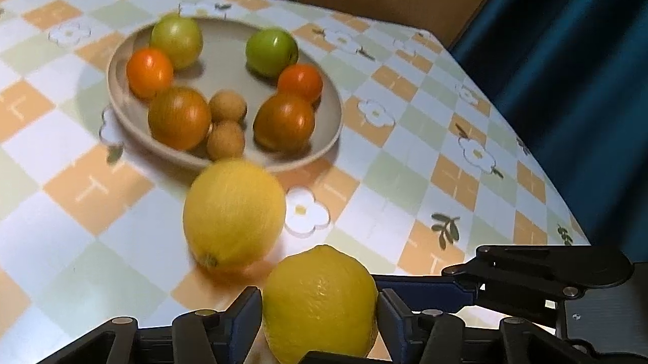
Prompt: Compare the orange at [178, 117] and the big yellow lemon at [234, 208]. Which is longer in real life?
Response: big yellow lemon

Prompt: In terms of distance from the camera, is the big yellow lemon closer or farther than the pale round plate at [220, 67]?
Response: closer

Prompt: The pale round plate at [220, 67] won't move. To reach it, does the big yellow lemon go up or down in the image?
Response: up

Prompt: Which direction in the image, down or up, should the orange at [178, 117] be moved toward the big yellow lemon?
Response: down

